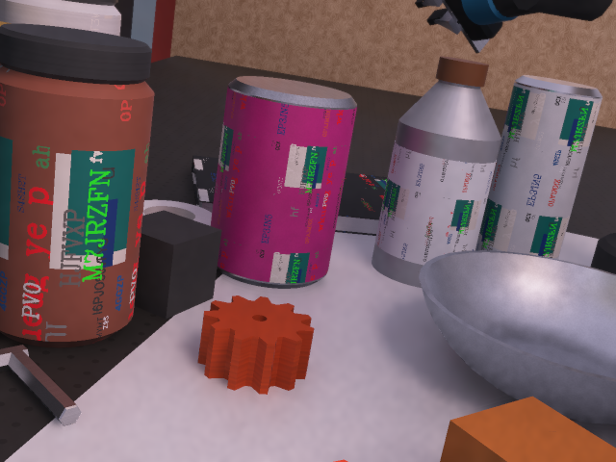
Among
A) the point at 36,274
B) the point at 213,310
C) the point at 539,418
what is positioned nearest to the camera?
the point at 539,418

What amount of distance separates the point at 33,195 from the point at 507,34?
134.5cm

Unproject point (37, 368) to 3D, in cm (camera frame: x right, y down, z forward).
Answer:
(-10.5, 5.3, 29.3)

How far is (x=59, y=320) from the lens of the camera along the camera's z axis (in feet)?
1.04

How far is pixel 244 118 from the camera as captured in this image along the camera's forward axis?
1.328ft

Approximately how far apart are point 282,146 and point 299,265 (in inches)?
2.73

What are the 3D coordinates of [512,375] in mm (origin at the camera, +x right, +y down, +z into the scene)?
(84, 60, 311)

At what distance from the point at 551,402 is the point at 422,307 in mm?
133

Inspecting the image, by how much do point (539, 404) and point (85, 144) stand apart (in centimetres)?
19.5

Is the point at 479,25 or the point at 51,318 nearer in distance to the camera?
the point at 51,318

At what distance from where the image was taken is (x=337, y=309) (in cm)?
41.5

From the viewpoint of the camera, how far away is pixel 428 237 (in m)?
0.46

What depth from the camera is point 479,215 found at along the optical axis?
0.47 m

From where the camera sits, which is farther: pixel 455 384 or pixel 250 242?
pixel 250 242

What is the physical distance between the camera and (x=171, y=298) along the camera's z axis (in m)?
0.37

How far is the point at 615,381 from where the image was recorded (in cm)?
28.8

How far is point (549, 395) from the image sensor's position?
307mm
